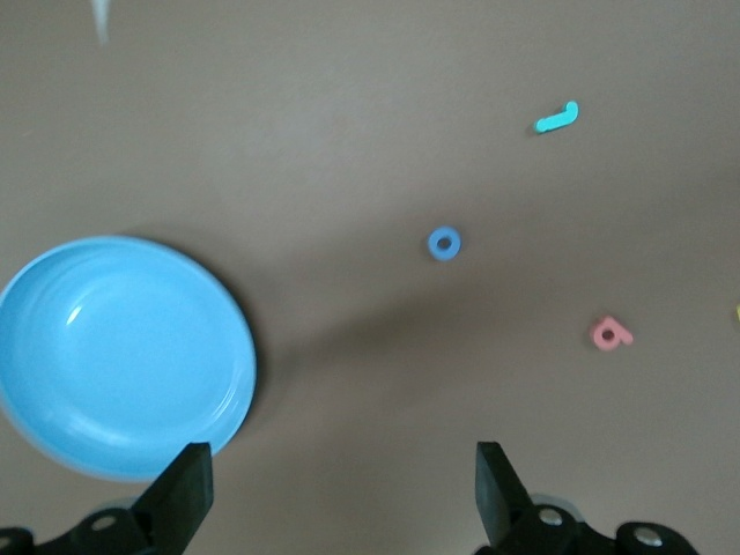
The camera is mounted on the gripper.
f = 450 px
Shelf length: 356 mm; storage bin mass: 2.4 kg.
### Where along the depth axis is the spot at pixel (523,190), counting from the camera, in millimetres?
about 348 mm

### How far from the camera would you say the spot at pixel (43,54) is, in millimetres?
about 312 mm

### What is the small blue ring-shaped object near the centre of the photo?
It appears to be a toy letter in the shape of an O.

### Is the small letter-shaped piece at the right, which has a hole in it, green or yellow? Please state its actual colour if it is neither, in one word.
Pink

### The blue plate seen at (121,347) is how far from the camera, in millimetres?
about 356 mm

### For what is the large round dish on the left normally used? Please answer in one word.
Eating

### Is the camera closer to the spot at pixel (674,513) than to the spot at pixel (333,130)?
no

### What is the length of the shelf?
The length of the shelf is 356 mm.

